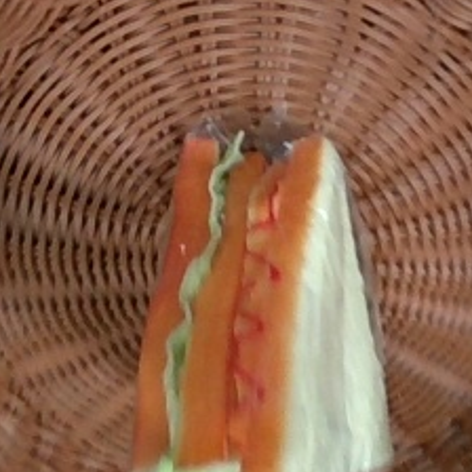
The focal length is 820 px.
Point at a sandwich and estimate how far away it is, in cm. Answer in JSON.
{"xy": [262, 390], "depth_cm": 21.3}
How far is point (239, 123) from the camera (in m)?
0.281
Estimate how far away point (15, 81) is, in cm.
26.7
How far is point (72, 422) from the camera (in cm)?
30.6
